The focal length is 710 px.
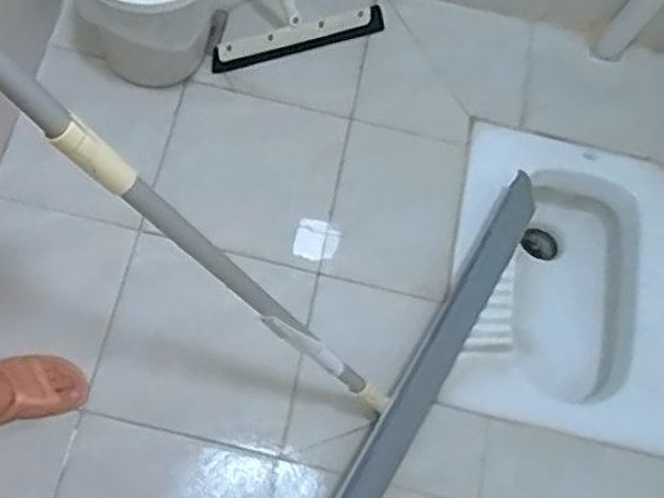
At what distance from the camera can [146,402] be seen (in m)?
1.028

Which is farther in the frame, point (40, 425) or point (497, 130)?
point (497, 130)

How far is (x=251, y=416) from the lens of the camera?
3.424ft

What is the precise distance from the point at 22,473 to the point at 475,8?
43.22 inches

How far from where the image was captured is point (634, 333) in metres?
1.177

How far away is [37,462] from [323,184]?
0.623 meters

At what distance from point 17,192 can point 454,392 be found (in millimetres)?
756

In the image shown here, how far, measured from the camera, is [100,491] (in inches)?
38.53

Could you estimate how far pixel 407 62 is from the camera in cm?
129.9

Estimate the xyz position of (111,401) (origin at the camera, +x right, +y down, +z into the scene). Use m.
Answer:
(-0.328, 0.226, 1.016)

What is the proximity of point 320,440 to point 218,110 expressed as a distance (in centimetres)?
57.9

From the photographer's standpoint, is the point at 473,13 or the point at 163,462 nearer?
the point at 163,462

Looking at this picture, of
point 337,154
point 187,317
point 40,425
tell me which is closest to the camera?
point 40,425

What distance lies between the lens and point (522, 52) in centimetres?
131.4

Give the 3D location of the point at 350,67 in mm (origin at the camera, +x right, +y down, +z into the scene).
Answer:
(30, -322, 1284)

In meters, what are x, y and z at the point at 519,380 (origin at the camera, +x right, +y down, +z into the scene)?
(0.289, 0.205, 1.127)

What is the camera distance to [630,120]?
4.280 ft

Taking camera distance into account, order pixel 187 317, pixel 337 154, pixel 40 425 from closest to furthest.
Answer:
pixel 40 425 → pixel 187 317 → pixel 337 154

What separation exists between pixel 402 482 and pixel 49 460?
0.513 metres

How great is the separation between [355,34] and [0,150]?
25.13 inches

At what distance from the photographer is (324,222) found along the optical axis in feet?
3.860

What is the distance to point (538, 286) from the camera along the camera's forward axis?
1.325m

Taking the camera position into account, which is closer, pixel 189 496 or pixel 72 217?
pixel 189 496
